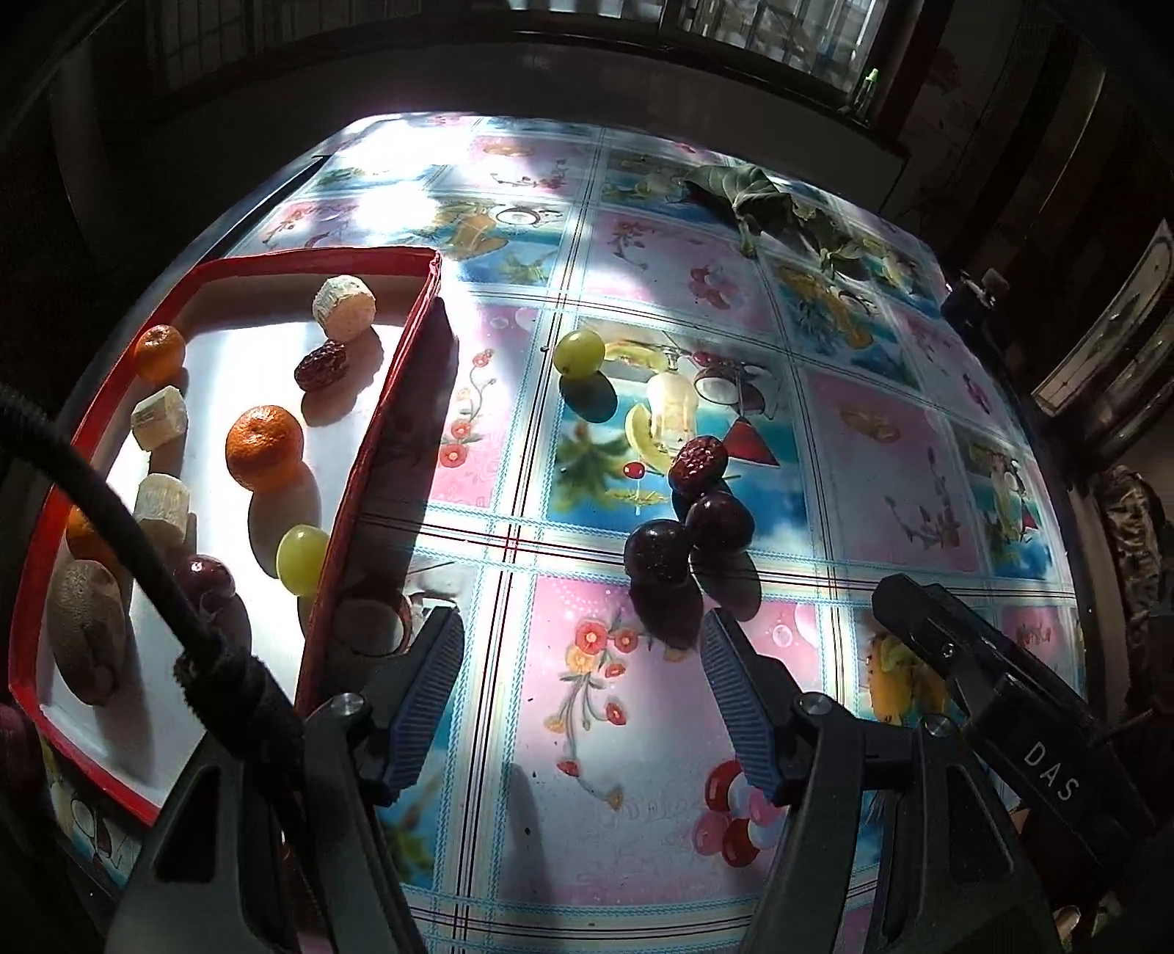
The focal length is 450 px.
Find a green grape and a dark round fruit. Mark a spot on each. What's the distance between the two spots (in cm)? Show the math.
Green grape: at (303, 544), depth ≈ 13.5 cm
Dark round fruit: at (658, 544), depth ≈ 15.9 cm
Difference in the image plane ≈ 12.4 cm
Depth difference = 15.9 − 13.5 = 2.4 cm
Straight-line distance = √(difference in the image plane² + depth difference²) = √(12.4² + 2.4²) = 12.6 cm
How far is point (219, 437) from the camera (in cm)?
17.0
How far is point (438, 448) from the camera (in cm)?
18.8
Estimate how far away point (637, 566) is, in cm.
15.9
